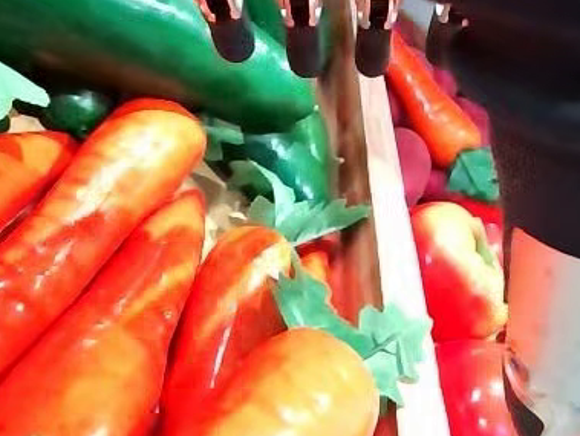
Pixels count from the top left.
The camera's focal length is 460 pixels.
- Can you tell how far the spot at (x=528, y=165) is from the camera?
- 6.2 cm
- Can you tell how far the spot at (x=559, y=214) is from the camera?
- 6.3 cm
- Can you tell how far the spot at (x=484, y=45) is from the camera?
- 5.7 cm
- Can you tell how far the spot at (x=245, y=175) is from the camera?
- 23.9 cm
- Can you tell how far the spot at (x=450, y=251) is from the camera?
- 24.2 cm
- Can you tell how far the spot at (x=453, y=133) is from the camera?
- 34.9 cm
- Estimate depth: the spot at (x=375, y=26).
- 14.6 cm
- Length of the straight line joining the spot at (x=450, y=251) and the spot at (x=559, y=214)?
- 18.7 cm
